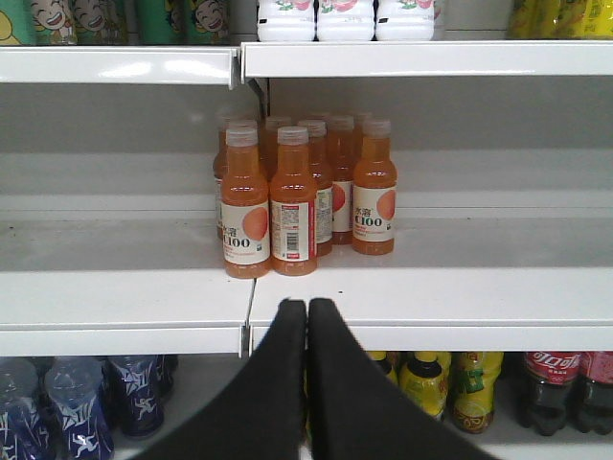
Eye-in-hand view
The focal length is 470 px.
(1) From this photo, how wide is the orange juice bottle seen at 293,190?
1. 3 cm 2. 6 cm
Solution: 2
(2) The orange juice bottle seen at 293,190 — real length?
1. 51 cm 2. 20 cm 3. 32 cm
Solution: 2
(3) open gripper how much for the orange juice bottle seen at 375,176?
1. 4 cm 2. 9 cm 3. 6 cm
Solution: 3
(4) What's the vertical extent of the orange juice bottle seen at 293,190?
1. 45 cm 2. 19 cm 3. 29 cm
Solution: 2
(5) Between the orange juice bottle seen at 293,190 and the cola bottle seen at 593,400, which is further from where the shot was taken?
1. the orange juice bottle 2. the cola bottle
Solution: 2
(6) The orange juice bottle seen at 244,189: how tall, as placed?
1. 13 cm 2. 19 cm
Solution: 2
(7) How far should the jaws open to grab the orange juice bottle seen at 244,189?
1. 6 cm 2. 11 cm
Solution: 1
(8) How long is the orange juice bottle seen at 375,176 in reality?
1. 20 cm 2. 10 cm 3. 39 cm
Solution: 1
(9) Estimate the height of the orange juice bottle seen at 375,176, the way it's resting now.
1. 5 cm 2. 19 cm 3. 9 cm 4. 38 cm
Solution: 2
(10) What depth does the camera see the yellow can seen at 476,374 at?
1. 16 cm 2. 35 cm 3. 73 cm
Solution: 3
